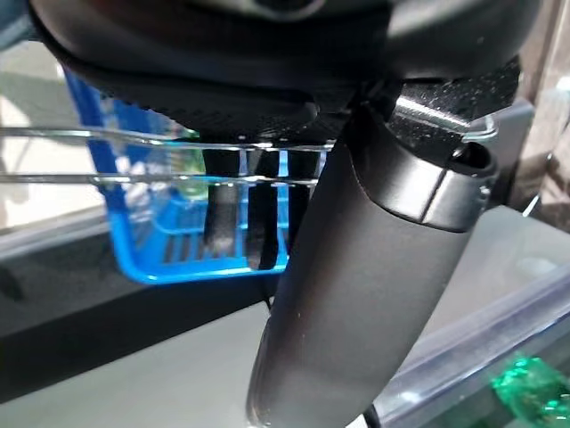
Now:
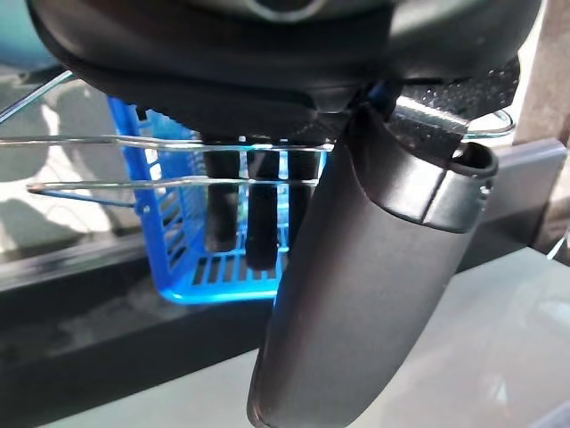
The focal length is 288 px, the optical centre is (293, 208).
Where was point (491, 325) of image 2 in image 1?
[459, 278]
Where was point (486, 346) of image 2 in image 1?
[452, 297]
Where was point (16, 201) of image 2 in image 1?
out of view
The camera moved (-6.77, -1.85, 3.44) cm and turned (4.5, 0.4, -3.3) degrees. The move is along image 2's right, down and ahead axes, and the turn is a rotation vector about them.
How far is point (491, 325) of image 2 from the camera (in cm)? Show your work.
Same point in image 1: (459, 278)
Lens distortion: small
Corrected for the turn = (459, 278) rotated by (-4.5, -0.4, 3.3) degrees = (455, 312)
Disparity in x = 455 − 491 = -36 px
Pixels from centre = 455 − 293 = 162 px
Depth = (focal length × move right − pixels from centre × move ahead) / disparity = (288 × (-6.77) − 162 × 3.44) / (-36) = (-1949.76 − 557.28) / (-36) = -2507.04 / (-36) = 69.6 cm
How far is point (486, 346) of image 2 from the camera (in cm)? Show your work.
Same point in image 1: (452, 297)
Lens distortion: small
Corrected for the turn = (452, 297) rotated by (-4.5, -0.4, 3.3) degrees = (448, 331)
Disparity in x = 448 − 486 = -38 px
Pixels from centre = 448 − 293 = 155 px
Depth = (focal length × move right − pixels from centre × move ahead) / disparity = (288 × (-6.77) − 155 × 3.44) / (-38) = (-1949.76 − 533.2) / (-38) = -2482.96 / (-38) = 65.3 cm
